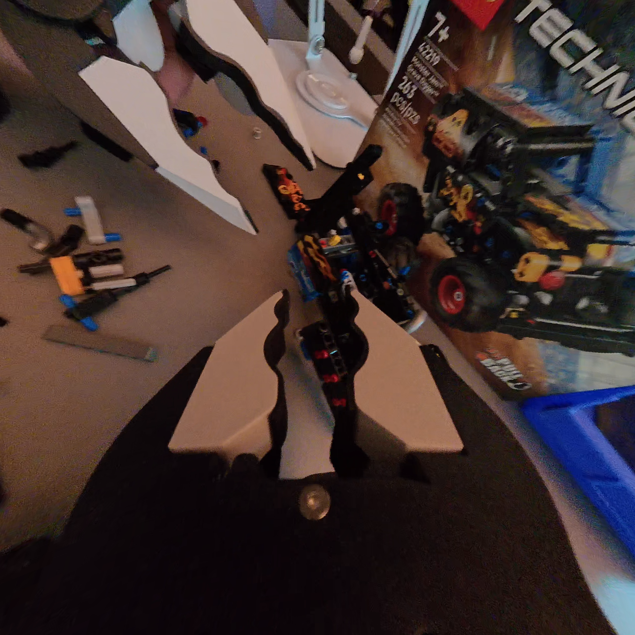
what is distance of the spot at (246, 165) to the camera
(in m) 0.258 meters from the camera.
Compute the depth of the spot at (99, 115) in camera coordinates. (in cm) 12.0 centimeters, roughly.
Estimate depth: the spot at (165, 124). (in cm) Roughly 13.2 centimeters from the viewpoint.
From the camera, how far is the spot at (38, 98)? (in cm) That's 20.8 centimeters.
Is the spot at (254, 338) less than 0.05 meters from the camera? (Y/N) N
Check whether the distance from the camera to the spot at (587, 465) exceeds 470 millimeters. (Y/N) N
